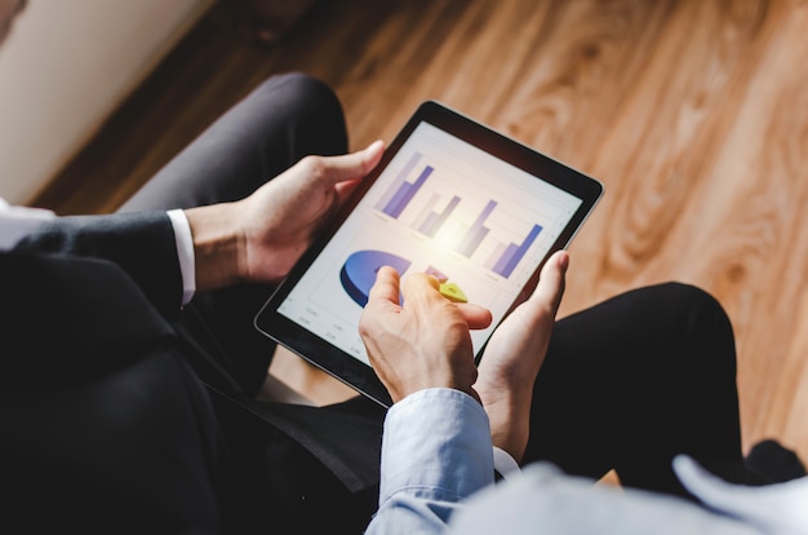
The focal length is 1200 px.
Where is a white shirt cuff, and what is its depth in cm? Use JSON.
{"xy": [185, 253], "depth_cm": 101.1}
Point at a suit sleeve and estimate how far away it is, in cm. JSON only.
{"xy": [121, 250], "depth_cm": 97.5}
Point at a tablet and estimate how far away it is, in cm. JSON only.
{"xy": [429, 230], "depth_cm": 103.4}
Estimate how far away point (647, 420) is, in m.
1.013
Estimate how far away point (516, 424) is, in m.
0.937
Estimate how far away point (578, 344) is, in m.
1.020
